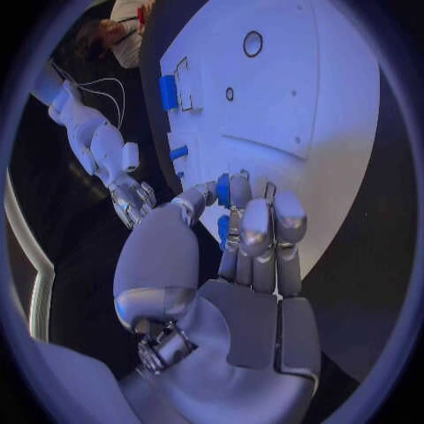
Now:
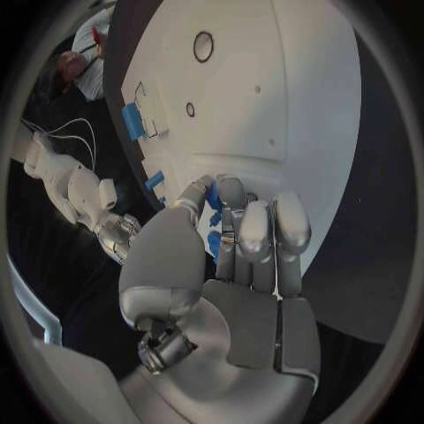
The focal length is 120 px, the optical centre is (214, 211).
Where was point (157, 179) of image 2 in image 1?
[181, 152]
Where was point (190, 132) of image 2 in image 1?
[225, 115]
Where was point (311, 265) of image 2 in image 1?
[313, 271]
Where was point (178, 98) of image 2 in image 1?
[220, 81]
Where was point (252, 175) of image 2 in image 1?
[275, 166]
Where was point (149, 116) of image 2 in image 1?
[187, 90]
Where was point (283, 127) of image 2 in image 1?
[310, 130]
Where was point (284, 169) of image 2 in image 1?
[305, 168]
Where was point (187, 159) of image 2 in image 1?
[216, 139]
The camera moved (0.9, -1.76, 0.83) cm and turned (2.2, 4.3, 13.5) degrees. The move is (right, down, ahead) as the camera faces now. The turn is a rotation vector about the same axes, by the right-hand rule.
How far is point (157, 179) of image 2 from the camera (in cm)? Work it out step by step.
Same point in image 1: (181, 152)
Lens distortion: too large to triangulate
Depth ≈ 21.6 cm
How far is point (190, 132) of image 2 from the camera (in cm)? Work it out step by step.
Same point in image 1: (225, 115)
Lens distortion: too large to triangulate
Depth ≈ 12.5 cm
